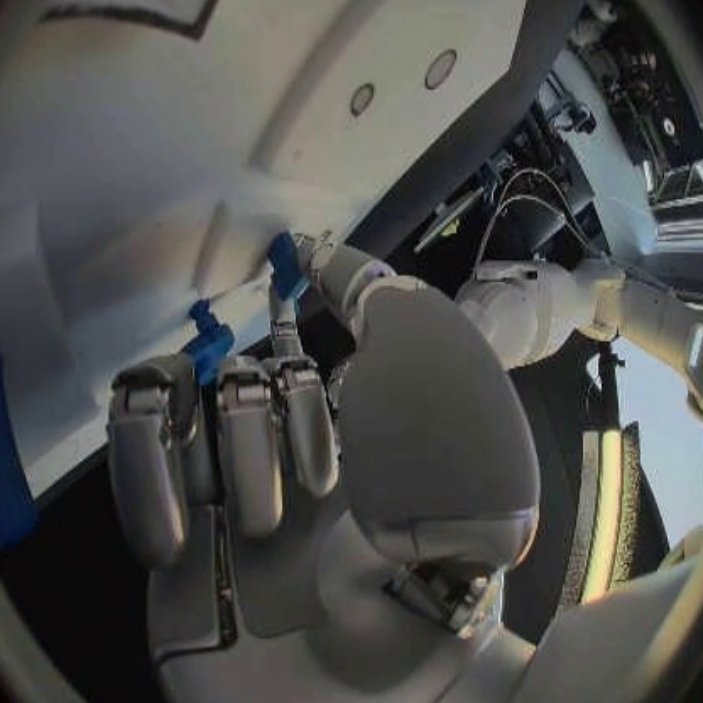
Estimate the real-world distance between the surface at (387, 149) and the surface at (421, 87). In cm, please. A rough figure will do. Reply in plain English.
The distance of the surface at (387, 149) from the surface at (421, 87) is about 4 cm.
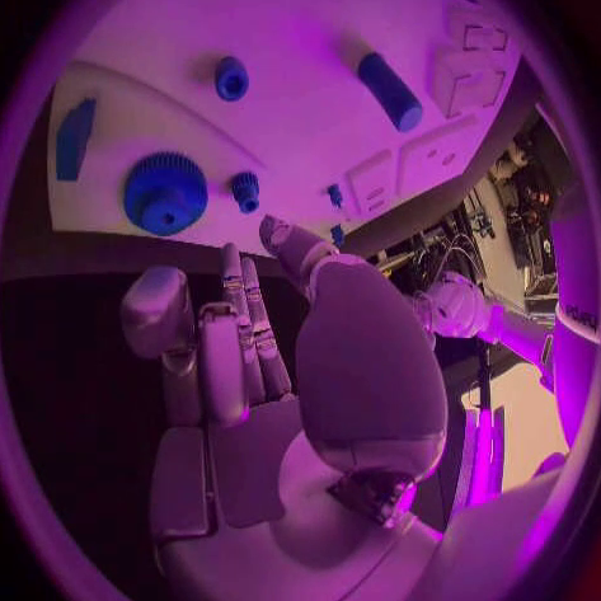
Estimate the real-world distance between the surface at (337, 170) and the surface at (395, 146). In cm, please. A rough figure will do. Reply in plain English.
The distance of the surface at (337, 170) from the surface at (395, 146) is about 7 cm.
